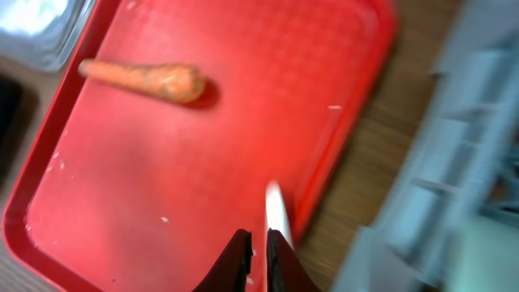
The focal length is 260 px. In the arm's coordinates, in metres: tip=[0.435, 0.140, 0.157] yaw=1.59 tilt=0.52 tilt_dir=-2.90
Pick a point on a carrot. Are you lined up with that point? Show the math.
Carrot: pixel (172, 81)
Spot straight below the gripper: (278, 194)
Offset right in the image ~ -0.094 m
Offset up in the image ~ 0.104 m
Image right, in the arm's axes = (cos(yaw), sin(yaw)) = (cos(1.59), sin(1.59)) = (-0.019, 1.000)
Image up, in the arm's axes = (-sin(yaw), cos(yaw)) = (-1.000, -0.019)
Move = offset right * image right + offset up * image up = -0.094 * (-0.019, 1.000) + 0.104 * (-1.000, -0.019) = (-0.102, -0.096) m
New position = tip + move = (0.435, 0.140) + (-0.102, -0.096) = (0.333, 0.044) m
Length of the move = sqrt((-0.102)**2 + (-0.096)**2) = 0.140 m
Lined up (within 0.02 m)? 0.140 >= 0.02, so no
